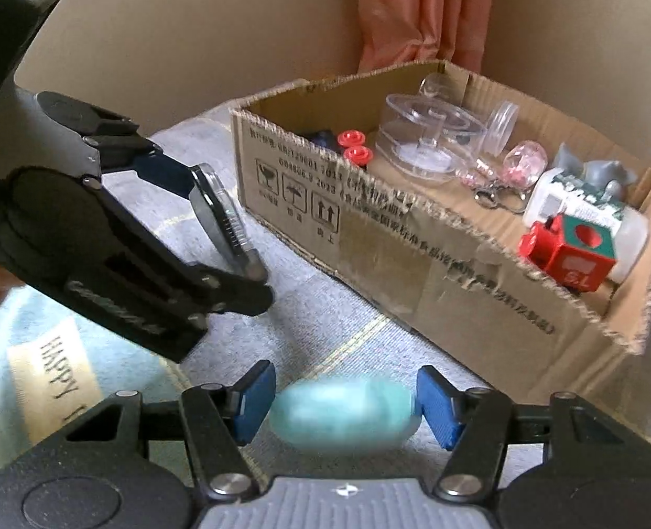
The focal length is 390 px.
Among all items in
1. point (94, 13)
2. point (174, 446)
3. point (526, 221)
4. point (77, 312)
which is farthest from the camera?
point (94, 13)

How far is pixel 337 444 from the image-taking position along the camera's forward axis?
11.8cm

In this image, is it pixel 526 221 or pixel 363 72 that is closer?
pixel 526 221

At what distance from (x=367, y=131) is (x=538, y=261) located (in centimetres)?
20.1

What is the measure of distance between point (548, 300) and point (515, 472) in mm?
87

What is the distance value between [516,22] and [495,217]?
0.745 m

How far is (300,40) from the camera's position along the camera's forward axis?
64.1 cm

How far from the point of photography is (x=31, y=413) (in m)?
0.160

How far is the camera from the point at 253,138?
219 millimetres

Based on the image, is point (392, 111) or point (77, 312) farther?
point (392, 111)

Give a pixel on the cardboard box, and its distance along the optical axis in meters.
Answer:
[465,267], 0.157 meters

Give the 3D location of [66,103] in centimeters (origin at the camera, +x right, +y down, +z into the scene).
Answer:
(-13.7, -8.6, 16.0)

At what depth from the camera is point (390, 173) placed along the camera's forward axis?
28.2cm

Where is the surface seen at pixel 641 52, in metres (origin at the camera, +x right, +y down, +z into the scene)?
(0.622, -0.440, 0.500)

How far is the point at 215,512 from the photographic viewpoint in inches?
1.83

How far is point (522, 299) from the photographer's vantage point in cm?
14.2

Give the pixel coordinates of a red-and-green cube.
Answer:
[572,253]

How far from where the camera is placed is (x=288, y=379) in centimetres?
19.0

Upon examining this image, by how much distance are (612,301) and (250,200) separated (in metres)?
0.247
